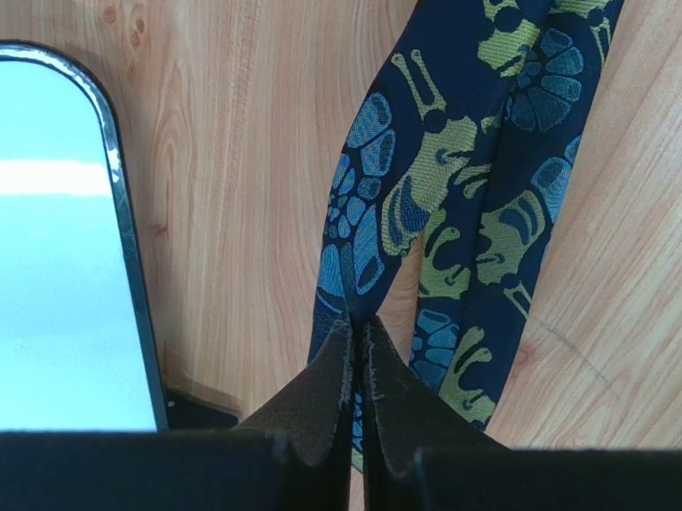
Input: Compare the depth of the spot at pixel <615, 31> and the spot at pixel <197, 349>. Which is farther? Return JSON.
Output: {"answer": "spot at pixel <197, 349>"}
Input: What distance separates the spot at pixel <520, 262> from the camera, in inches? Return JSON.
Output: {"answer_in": 6.5}
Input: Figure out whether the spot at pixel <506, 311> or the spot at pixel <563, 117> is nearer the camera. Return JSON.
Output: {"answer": "spot at pixel <563, 117>"}
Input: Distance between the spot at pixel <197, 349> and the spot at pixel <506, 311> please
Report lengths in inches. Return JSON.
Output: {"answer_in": 5.6}
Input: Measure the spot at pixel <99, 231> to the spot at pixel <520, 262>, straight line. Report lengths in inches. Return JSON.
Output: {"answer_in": 5.5}
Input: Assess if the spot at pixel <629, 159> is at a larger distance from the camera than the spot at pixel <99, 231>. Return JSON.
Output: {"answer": false}
